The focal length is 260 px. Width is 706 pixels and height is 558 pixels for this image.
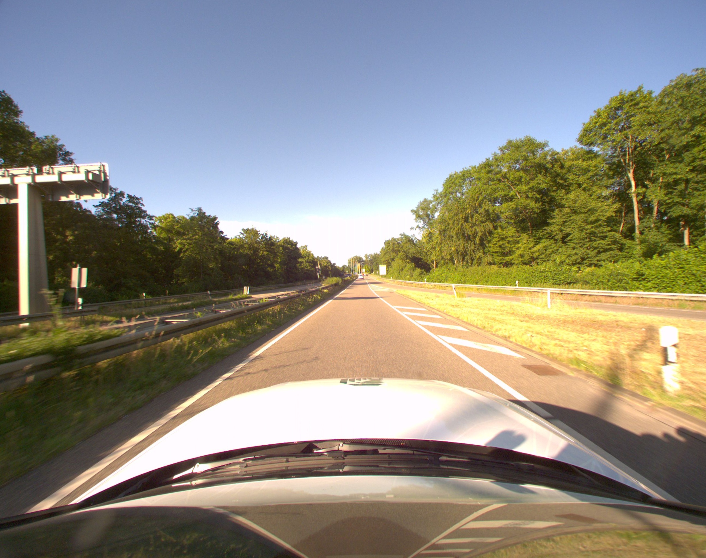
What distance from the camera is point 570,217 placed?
3299cm

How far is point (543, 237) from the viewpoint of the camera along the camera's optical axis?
38.5m

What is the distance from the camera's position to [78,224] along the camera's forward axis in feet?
82.2

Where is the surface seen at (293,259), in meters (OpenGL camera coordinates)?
(-17.71, 4.79, -73.00)

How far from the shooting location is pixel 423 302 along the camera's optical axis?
15.1 metres

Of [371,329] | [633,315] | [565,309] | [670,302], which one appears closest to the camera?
[371,329]

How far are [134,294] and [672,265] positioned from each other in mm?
43706

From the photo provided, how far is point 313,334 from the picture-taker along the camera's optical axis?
7.42m

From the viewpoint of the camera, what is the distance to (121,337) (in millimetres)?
4159

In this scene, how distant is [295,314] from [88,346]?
795 cm

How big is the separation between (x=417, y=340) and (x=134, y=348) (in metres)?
5.51

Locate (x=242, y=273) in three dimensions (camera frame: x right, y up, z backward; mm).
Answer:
(-25122, 851, -57385)

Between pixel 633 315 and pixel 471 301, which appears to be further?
pixel 471 301

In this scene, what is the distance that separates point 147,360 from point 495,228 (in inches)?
1829

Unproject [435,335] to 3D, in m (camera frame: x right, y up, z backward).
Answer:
(2.02, -1.50, -6.92)

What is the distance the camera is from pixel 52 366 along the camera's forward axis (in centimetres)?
325

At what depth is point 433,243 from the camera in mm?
70298

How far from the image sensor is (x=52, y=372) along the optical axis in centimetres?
325

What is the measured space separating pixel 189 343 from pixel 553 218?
4705 cm

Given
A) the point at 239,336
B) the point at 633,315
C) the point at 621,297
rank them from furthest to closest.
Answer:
1. the point at 621,297
2. the point at 633,315
3. the point at 239,336

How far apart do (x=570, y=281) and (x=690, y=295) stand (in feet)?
25.9

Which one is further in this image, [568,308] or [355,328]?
[568,308]

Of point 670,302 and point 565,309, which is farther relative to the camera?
point 670,302
